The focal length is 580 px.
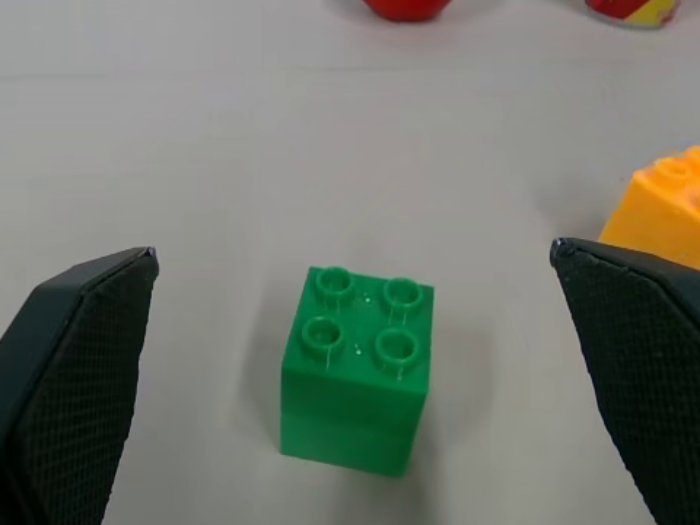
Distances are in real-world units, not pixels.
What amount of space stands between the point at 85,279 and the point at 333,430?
0.081 m

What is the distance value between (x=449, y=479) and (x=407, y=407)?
0.114ft

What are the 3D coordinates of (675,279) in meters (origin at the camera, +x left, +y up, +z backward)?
(-0.042, -0.002, -0.078)

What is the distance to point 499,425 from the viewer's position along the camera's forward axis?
0.533ft

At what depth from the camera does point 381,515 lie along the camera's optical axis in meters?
0.144

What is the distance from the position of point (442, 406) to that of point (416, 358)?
0.043 m

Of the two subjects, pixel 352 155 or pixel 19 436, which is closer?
pixel 19 436

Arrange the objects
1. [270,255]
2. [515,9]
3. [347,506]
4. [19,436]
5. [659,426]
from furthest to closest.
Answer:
[515,9] > [270,255] > [347,506] > [659,426] > [19,436]

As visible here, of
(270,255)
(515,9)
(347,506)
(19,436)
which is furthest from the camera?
(515,9)

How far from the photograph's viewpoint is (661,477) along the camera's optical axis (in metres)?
0.077

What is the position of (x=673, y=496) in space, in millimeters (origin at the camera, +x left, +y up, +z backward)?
(-40, -29, -75)

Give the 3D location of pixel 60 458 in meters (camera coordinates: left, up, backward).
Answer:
(0.033, -0.022, -0.063)

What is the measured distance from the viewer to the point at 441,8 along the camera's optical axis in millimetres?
351

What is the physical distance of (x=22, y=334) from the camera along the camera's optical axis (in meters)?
0.065

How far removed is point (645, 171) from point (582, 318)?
0.112m

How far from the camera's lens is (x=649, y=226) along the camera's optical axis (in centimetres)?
18.6

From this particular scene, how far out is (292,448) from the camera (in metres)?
0.149

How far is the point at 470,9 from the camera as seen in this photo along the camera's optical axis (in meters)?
0.378

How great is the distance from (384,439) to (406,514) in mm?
21

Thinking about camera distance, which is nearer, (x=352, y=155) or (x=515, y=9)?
(x=352, y=155)

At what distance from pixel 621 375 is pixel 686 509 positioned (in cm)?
1.9

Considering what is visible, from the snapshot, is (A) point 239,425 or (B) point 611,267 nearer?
(B) point 611,267

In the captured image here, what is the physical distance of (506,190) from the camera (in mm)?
238
